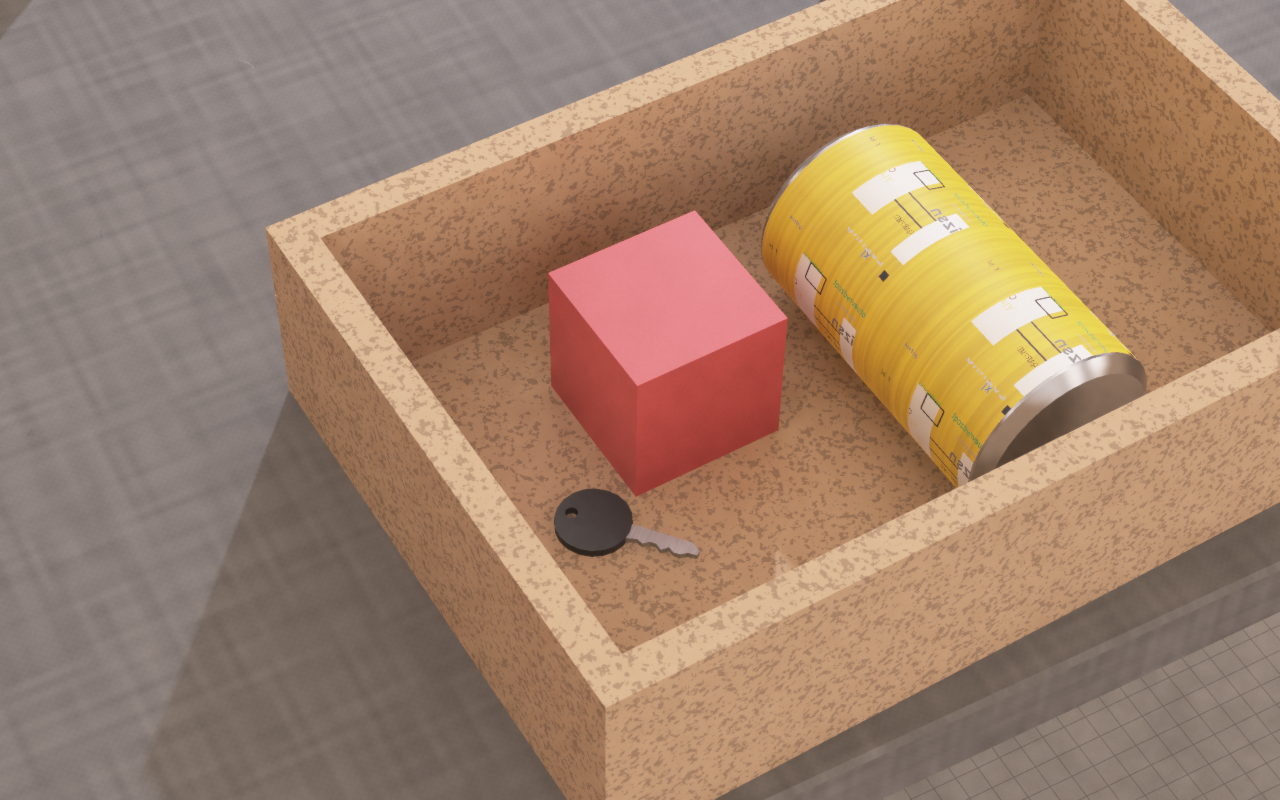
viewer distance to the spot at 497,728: 73.4cm
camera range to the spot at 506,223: 79.9cm
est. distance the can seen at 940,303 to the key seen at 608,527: 12.2cm
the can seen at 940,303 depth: 75.6cm
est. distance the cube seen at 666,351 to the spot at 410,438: 8.8cm
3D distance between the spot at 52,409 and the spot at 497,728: 19.0cm
